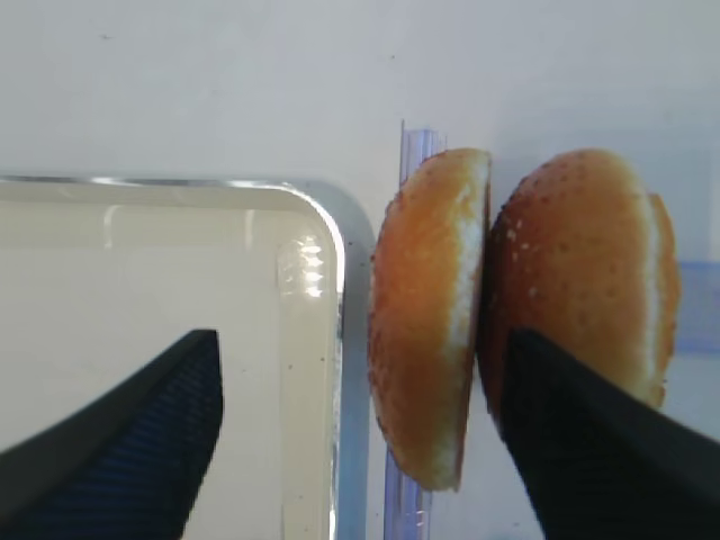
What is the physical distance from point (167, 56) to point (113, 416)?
19.6 centimetres

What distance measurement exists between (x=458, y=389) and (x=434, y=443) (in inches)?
0.60

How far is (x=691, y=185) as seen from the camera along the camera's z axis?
0.664ft

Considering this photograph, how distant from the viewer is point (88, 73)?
9.64 inches

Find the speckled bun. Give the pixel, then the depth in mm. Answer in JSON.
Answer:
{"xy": [579, 271], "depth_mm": 124}

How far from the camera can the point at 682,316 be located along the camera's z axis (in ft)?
0.67

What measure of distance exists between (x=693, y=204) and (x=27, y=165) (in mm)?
278

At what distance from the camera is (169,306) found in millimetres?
241

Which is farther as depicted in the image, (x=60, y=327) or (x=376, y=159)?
(x=60, y=327)

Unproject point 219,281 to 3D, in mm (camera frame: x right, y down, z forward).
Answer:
(-62, 12, 236)

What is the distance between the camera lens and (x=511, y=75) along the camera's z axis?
213 mm

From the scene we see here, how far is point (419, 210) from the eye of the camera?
12.7 cm

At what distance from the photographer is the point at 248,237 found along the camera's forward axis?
23.3 cm

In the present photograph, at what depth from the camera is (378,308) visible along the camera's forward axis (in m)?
0.13

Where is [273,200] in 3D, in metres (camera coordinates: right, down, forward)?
(-0.036, -0.021, 0.222)

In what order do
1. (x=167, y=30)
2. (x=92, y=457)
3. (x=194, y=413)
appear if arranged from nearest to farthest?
1. (x=92, y=457)
2. (x=194, y=413)
3. (x=167, y=30)

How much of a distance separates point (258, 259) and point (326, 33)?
0.319 feet

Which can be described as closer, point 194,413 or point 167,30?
point 194,413
